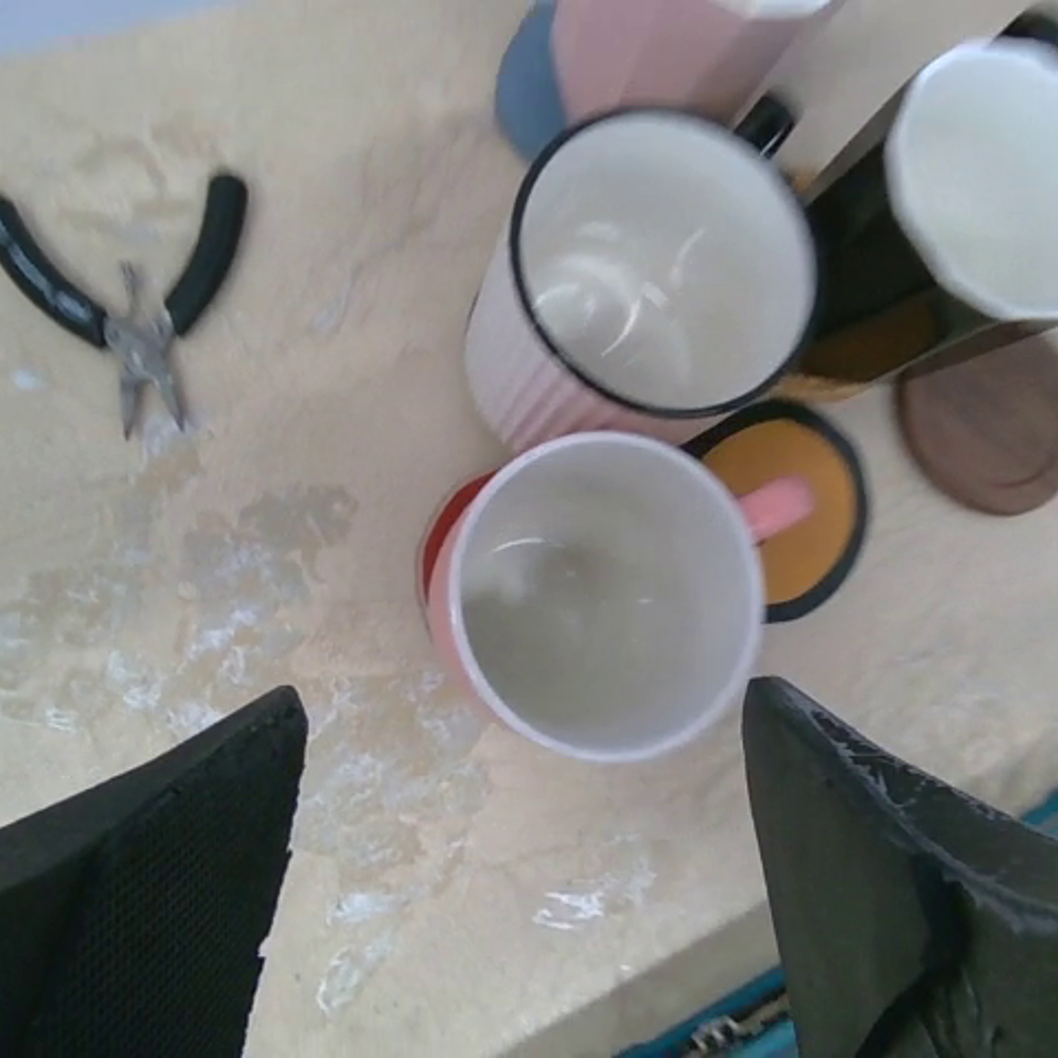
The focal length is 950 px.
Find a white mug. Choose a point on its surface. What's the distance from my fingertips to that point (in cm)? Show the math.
Where the fingertips would meet: pixel (530, 698), depth ≈ 14.8 cm
White mug: pixel (640, 314), depth ≈ 31.0 cm
Ahead = object depth − fingertip depth = 31.0 − 14.8 = 16.2 cm
Right of the fingertips ≈ 2.7 cm
Down from the fingertips ≈ -9.8 cm
Straight-line distance = √(ahead² + right² + down²) = √(16.2² + 2.7² + (-9.8)²) = 19.1 cm
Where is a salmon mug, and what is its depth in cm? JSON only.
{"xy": [589, 563], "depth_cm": 33.4}
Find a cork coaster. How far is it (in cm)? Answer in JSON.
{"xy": [990, 419], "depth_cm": 39.1}
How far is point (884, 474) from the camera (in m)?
0.382
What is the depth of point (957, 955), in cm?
6.6
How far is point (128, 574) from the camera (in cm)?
30.5
